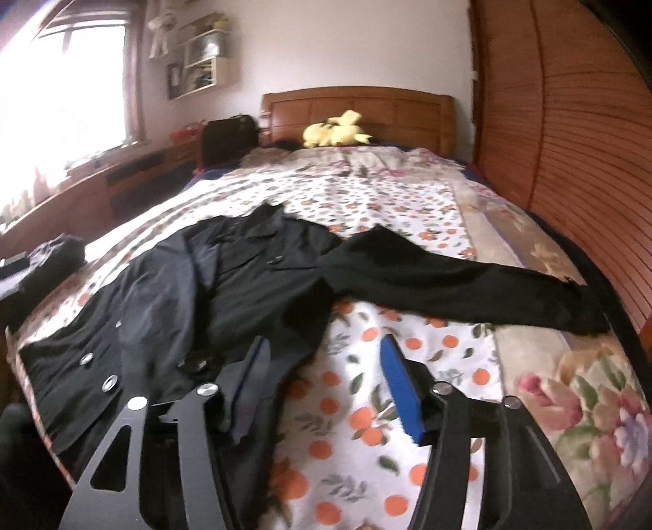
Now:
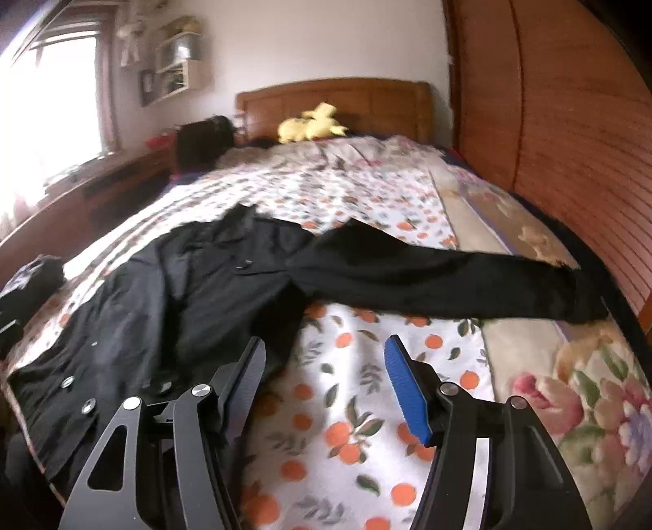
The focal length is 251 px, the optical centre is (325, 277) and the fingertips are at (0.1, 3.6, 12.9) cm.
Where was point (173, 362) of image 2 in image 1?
[206, 344]
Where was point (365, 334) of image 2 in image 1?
[389, 330]
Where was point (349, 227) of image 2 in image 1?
[374, 232]
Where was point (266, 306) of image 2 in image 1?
[298, 299]
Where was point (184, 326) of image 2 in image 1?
[216, 312]
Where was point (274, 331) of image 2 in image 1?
[305, 323]
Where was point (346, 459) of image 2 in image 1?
[368, 441]
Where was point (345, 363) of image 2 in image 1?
[370, 354]
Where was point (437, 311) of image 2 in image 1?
[455, 314]
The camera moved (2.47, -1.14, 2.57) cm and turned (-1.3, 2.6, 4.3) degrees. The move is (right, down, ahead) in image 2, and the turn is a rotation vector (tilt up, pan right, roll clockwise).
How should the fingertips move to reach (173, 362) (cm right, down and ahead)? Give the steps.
Match in image 1: (206, 344)
Lens distortion: too large to triangulate
Estimated depth ~ 23.0 cm
Right of the camera ~ -17.0 cm
Down from the camera ~ 9.5 cm
Offset = (right, down, depth) - fingertips = (-17.0, 9.5, 23.0) - (0.1, 3.6, 12.9) = (-17.1, 5.9, 10.1) cm
Between the fingers? no
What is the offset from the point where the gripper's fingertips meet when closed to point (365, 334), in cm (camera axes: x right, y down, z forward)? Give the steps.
Match in image 1: (389, 330)
Lens distortion: too large to triangulate
Estimated depth ~ 28.1 cm
Right of the camera ~ 4.6 cm
Down from the camera ~ 6.5 cm
Offset = (right, down, depth) - fingertips = (4.6, 6.5, 28.1) - (0.1, 3.6, 12.9) = (4.5, 2.9, 15.2) cm
Between the fingers? no
